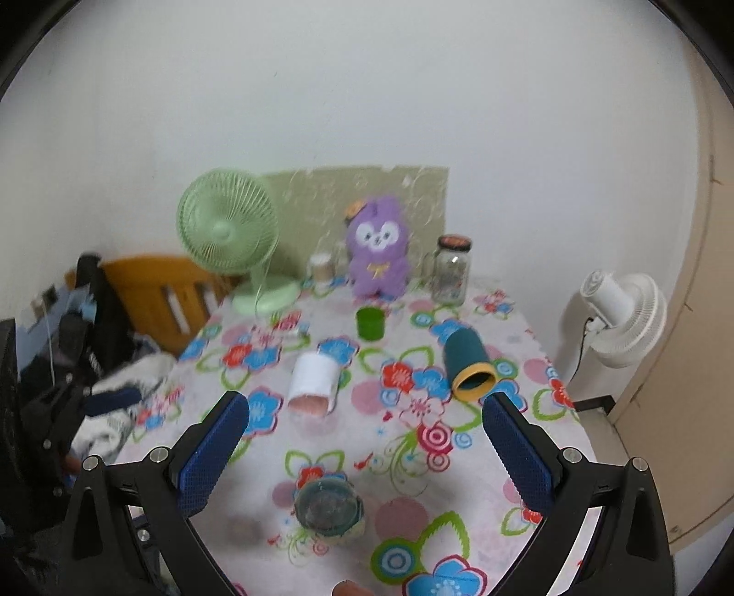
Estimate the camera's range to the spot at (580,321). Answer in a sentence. I'd say 762 mm.
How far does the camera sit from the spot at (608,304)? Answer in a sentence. It's 527 mm away.
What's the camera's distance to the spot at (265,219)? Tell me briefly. Looks like 472 mm.
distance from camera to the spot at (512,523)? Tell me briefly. About 217 mm.
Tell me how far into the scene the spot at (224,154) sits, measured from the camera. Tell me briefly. Depth: 557 mm.
